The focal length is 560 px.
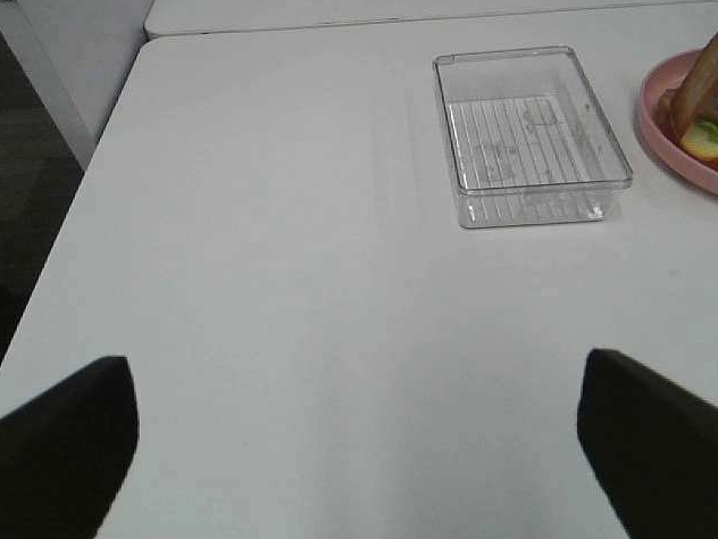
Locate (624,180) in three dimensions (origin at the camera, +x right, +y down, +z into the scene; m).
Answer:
(0.201, -0.068, 0.426)

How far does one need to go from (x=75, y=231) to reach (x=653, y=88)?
553 millimetres

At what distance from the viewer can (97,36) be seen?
1.928 feet

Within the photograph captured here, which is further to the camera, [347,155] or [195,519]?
[347,155]

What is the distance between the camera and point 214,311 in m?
0.431

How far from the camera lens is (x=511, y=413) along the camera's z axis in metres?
0.369

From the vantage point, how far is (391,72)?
24.08 inches

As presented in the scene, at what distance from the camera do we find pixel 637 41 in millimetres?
619

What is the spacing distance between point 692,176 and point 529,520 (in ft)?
1.031

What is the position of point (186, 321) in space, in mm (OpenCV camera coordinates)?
(-130, 39, 426)

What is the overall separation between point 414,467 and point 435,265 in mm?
159

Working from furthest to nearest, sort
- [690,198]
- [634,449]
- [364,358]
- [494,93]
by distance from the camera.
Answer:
[494,93]
[690,198]
[364,358]
[634,449]

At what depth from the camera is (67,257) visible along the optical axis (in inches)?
18.57

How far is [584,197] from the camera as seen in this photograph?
1.458 ft

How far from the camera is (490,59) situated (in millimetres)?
539

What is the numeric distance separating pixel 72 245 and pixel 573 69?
47.3cm

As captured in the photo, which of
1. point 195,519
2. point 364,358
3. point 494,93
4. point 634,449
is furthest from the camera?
point 494,93

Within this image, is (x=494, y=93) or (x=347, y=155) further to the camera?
(x=494, y=93)

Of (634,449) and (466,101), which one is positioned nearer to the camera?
(634,449)

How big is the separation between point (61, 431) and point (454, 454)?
11.65 inches

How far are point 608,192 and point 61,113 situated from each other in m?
0.508

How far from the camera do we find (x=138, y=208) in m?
0.503

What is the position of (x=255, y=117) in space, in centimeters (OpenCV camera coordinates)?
(-10.7, -15.7, 57.4)
